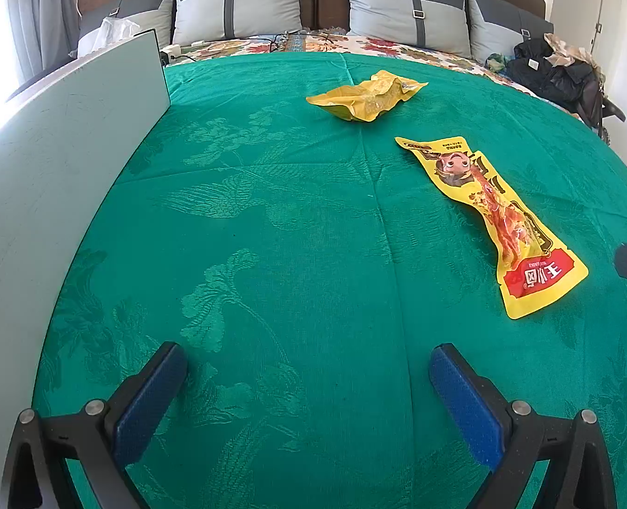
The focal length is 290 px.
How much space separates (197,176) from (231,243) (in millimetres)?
71

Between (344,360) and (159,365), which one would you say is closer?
(159,365)

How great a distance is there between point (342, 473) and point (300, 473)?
0.050 feet

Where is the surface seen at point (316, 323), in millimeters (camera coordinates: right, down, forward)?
(1, 29, 119)

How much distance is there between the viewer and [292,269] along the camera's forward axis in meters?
0.136

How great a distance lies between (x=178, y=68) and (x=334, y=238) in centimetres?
47.4

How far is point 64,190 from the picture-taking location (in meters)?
0.127

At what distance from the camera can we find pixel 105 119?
0.158 meters

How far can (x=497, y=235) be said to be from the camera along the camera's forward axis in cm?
14.1

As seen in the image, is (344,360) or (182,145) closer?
(344,360)

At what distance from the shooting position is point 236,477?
0.079 metres

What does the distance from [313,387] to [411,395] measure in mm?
39

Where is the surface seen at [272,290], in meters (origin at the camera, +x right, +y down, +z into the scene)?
(-0.019, 0.017, 0.128)

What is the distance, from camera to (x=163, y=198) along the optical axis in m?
0.168

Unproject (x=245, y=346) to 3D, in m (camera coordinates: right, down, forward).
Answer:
(-0.028, 0.038, 0.112)

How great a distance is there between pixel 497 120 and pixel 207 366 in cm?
39.0

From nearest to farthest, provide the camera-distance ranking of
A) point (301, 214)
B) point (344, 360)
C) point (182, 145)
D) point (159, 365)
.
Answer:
point (159, 365) < point (344, 360) < point (301, 214) < point (182, 145)

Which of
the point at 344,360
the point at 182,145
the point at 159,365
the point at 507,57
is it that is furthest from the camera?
the point at 507,57

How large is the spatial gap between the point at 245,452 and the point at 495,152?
296 millimetres

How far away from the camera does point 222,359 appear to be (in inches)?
4.24

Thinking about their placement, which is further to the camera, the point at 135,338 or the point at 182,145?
the point at 182,145

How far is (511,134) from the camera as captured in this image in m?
0.256

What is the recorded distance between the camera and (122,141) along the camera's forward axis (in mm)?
188
